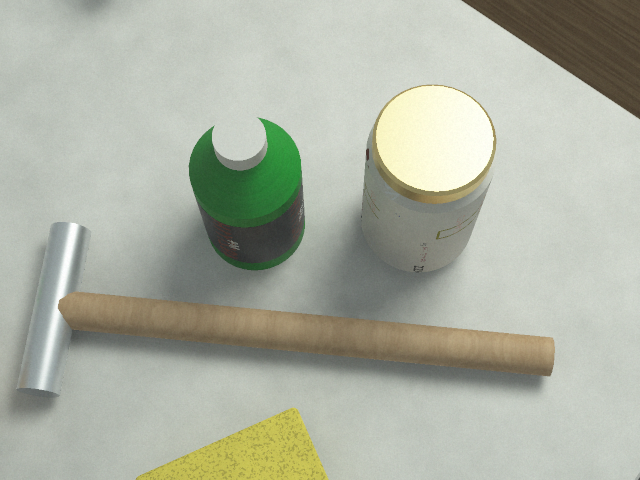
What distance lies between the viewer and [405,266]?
651 millimetres

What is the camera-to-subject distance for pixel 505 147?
69.6 cm

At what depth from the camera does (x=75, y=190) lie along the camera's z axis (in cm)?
68.9

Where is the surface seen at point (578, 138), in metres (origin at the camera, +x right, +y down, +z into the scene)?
(0.180, -0.071, 0.698)

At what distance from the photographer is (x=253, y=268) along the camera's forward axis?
2.176ft

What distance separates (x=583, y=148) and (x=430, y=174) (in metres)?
0.194

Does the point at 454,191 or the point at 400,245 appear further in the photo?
the point at 400,245

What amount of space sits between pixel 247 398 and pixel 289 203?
134 mm

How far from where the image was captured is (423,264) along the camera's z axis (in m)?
0.644

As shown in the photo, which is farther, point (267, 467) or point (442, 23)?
point (442, 23)

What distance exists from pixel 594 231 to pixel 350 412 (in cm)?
20.6

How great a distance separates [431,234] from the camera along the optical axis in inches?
23.33

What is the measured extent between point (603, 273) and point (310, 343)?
0.202m

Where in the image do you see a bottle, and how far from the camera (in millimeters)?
[249, 190], 569 millimeters

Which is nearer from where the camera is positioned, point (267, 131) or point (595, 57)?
point (267, 131)

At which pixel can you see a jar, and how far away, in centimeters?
(426, 176), 54.7 centimeters

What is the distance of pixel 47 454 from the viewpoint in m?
0.626

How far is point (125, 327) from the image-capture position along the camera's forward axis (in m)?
0.633

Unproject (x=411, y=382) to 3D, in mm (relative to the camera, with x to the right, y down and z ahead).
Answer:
(58, 91, 640)
